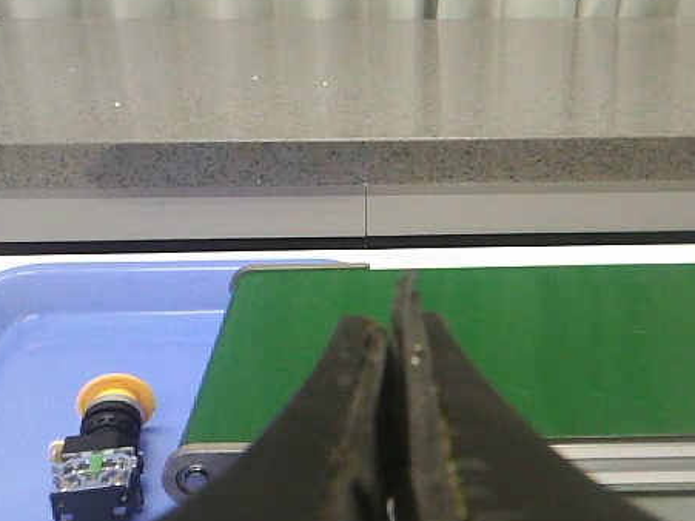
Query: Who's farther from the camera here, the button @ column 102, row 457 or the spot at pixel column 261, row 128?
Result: spot at pixel column 261, row 128
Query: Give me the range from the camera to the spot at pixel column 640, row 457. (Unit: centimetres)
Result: 30.7
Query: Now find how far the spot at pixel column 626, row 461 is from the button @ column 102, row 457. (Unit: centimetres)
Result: 23.5
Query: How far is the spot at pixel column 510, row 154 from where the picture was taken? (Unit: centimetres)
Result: 58.8
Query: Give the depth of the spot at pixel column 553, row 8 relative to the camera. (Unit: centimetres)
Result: 110.8
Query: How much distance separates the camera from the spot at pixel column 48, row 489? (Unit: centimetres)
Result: 39.5
